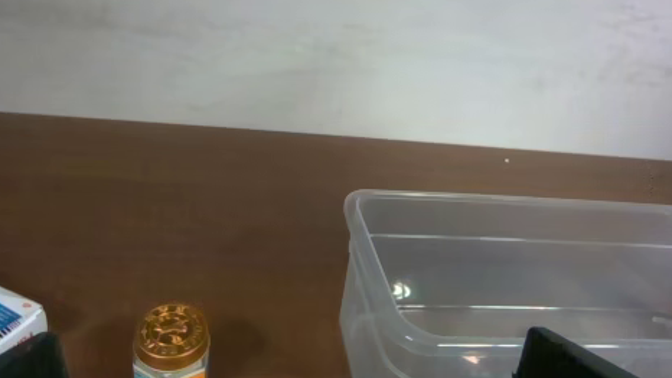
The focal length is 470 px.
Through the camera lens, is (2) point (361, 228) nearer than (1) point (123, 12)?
Yes

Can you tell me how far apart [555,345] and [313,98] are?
0.554 metres

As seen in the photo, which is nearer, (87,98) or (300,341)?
(300,341)

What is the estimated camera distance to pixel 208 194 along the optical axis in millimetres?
466

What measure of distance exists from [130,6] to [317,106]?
0.257 metres

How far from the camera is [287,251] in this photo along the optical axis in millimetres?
406

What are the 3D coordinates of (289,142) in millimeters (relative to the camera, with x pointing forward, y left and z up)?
(605, 62, 61)

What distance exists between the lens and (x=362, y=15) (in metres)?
0.578

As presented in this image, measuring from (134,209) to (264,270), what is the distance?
0.144m

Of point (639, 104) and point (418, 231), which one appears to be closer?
point (418, 231)

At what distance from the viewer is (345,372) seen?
0.305m

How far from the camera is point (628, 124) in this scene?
0.718m

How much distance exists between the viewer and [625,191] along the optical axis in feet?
2.082

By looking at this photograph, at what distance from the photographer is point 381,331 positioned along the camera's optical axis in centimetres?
23.3

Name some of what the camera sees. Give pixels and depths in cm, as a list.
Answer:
- container (527,205): 34.1 cm
- small gold-lidded jar (169,357): 23.1 cm

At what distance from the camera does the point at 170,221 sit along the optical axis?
416 mm

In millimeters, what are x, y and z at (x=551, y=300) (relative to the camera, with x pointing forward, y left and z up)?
(385, -170, -89)

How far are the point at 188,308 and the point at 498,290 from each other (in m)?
0.238
